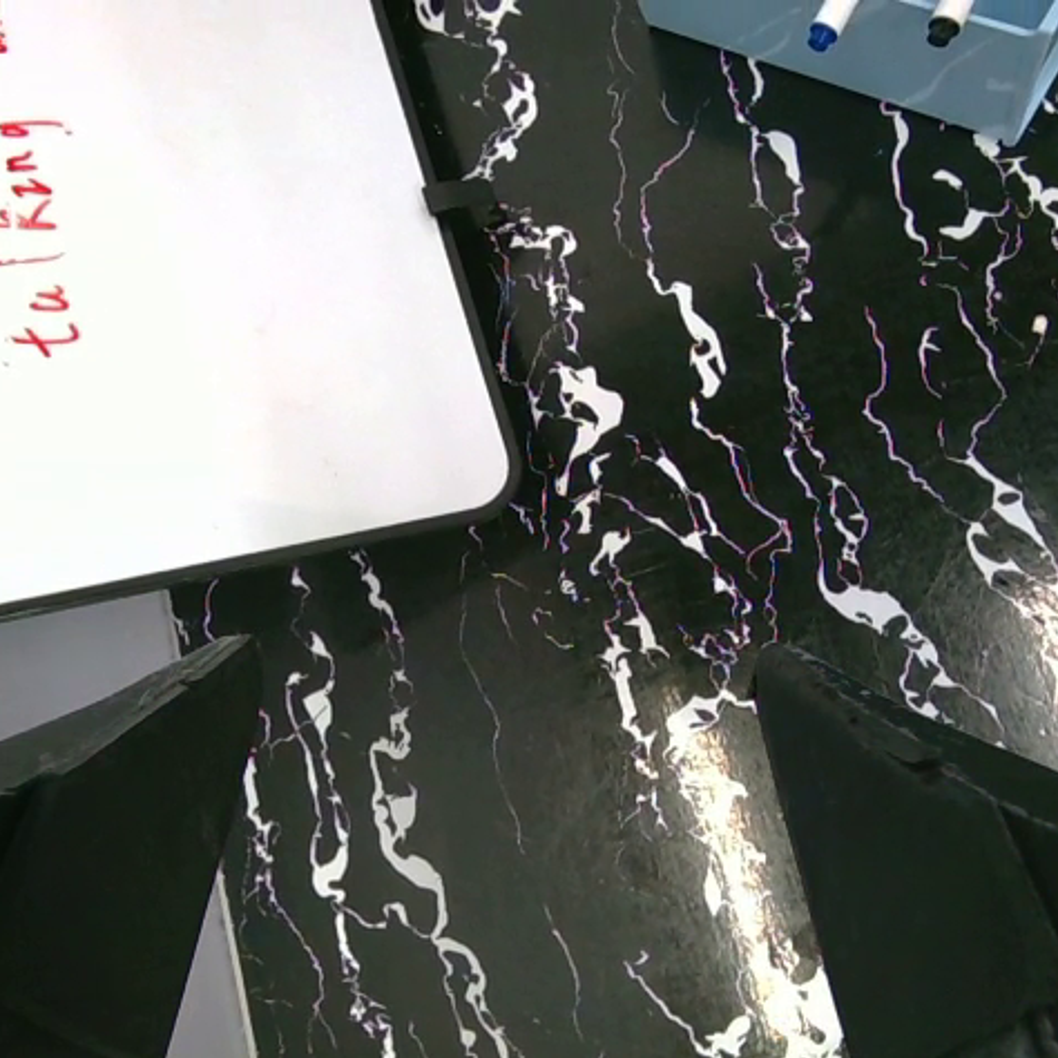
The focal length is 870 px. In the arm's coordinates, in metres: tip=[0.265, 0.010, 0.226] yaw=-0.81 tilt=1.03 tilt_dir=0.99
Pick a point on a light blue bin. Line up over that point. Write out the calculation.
Light blue bin: pixel (985, 83)
Spot straight below the gripper: (698, 654)
Offset right in the image ≈ 0.108 m
Offset up in the image ≈ 0.201 m
Image right, in the arm's axes = (cos(yaw), sin(yaw)) = (cos(-0.81), sin(-0.81)) = (0.689, -0.724)
Image up, in the arm's axes = (-sin(yaw), cos(yaw)) = (0.724, 0.689)
Move = offset right × image right + offset up × image up = 0.108 × (0.689, -0.724) + 0.201 × (0.724, 0.689) = (0.220, 0.060) m
Goal = tip + move = (0.265, 0.010) + (0.220, 0.060) = (0.485, 0.070) m
Distance to move = √(0.220² + 0.060²) = 0.228 m
Already lined up (within 0.02 m)? 0.228 ≥ 0.02, so no
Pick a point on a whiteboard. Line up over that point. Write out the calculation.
Whiteboard: pixel (219, 369)
Spot straight below the gripper: (698, 654)
Offset right in the image ≈ -0.166 m
Offset up in the image ≈ 0.106 m
Image right, in the arm's axes = (cos(yaw), sin(yaw)) = (cos(-0.81), sin(-0.81)) = (0.689, -0.724)
Image up, in the arm's axes = (-sin(yaw), cos(yaw)) = (0.724, 0.689)
Move = offset right × image right + offset up × image up = -0.166 × (0.689, -0.724) + 0.106 × (0.724, 0.689) = (-0.038, 0.193) m
Goal = tip + move = (0.265, 0.010) + (-0.038, 0.193) = (0.227, 0.203) m
Distance to move = √((-0.038)² + 0.193²) = 0.197 m
Already lined up (within 0.02 m)? 0.197 ≥ 0.02, so no
